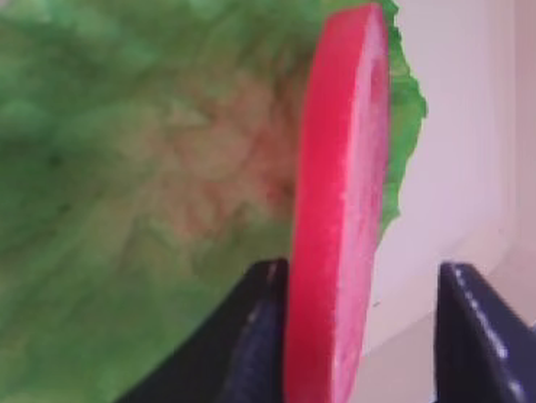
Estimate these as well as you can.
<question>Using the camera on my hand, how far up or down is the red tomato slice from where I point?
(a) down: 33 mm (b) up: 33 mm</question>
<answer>(b)</answer>
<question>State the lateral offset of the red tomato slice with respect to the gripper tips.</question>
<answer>left: 3 mm</answer>
